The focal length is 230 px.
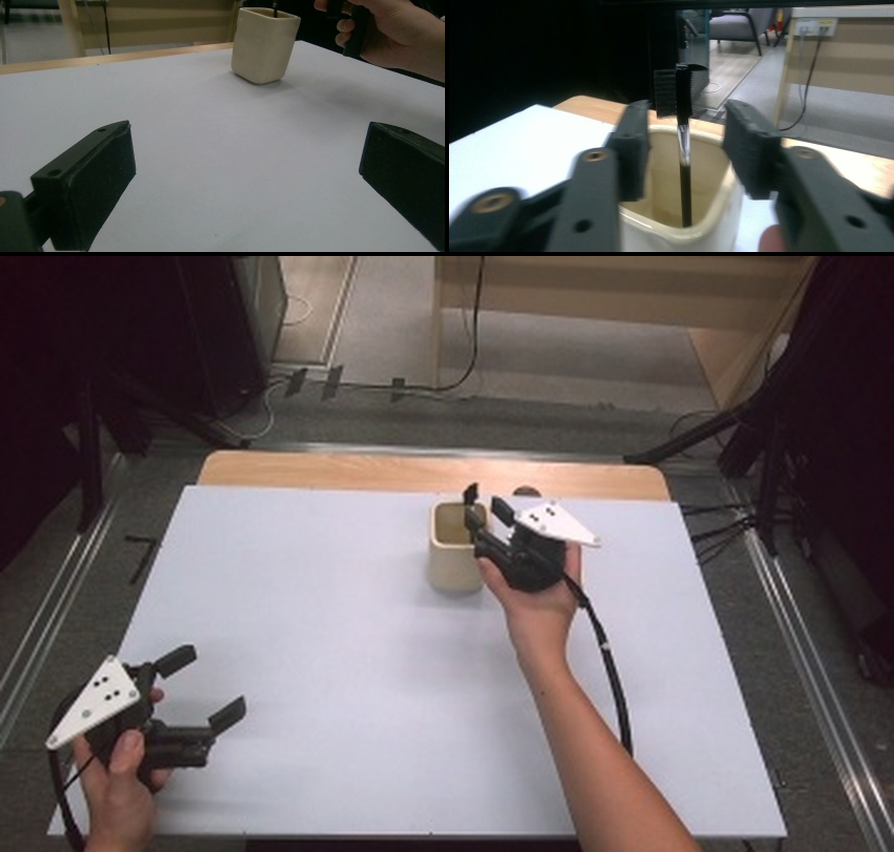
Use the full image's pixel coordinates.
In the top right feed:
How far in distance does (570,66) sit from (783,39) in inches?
130.85

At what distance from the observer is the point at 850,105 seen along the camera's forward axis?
1.744m

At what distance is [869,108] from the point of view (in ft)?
5.512

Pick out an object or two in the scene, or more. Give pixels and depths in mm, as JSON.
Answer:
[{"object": "cup", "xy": [711, 209], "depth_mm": 106}]

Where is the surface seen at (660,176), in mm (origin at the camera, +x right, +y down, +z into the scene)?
(-9, 42, 191)

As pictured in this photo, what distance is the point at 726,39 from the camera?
3.019m

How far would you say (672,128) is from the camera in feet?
0.559

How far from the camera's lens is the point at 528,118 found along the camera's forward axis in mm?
443

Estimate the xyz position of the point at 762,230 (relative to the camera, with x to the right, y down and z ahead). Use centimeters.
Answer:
(8.4, 9.6, 20.8)

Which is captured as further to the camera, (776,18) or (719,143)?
(776,18)

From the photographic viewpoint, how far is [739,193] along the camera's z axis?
13.6 centimetres

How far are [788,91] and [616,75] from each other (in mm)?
1111

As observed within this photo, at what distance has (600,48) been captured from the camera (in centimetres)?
133.3

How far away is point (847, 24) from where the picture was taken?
1.065 metres

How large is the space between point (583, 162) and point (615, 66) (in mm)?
1456

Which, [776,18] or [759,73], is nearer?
[759,73]

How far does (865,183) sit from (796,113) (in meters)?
1.595

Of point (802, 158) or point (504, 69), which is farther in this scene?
point (504, 69)
